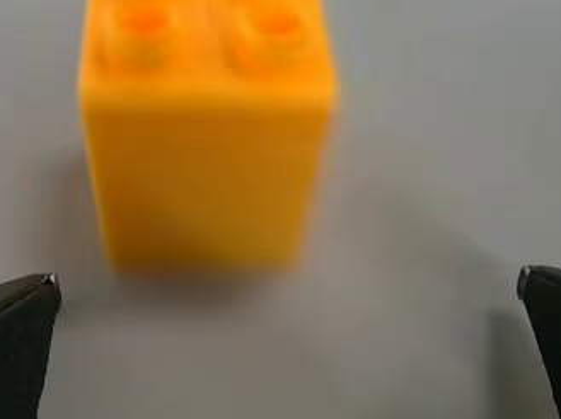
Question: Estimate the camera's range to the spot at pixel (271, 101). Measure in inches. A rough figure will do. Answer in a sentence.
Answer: From the lens, the spot at pixel (271, 101) is about 3 inches away.

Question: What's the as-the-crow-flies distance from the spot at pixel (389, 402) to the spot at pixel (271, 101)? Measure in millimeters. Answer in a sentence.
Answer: The spot at pixel (271, 101) lies at a distance from the spot at pixel (389, 402) of about 47 millimeters.

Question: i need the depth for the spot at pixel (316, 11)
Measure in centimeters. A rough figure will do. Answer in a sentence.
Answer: Along the camera's viewing axis, the spot at pixel (316, 11) is 9 centimeters out.

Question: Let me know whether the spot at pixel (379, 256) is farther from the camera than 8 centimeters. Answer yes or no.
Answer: yes

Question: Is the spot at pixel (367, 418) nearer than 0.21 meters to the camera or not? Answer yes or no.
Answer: yes

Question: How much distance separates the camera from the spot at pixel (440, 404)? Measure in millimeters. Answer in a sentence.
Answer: The range from the camera to the spot at pixel (440, 404) is 98 millimeters.

